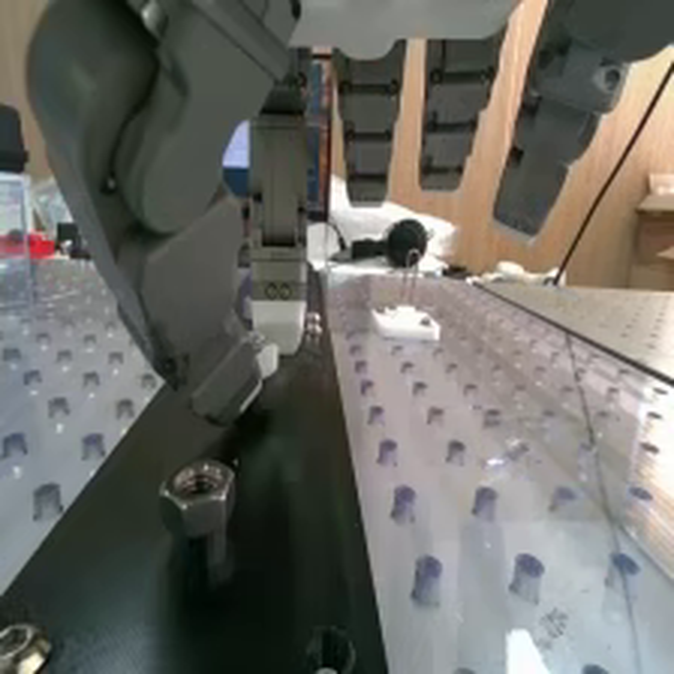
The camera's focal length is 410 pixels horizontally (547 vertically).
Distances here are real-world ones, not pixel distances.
Euclidean distance the spot at pixel x=154, y=540 to the spot at pixel x=618, y=368: 248mm
the hexagonal metal nut at x=200, y=497 distance from viewpoint: 76mm
the spot at pixel x=618, y=473 distance from lens: 137mm
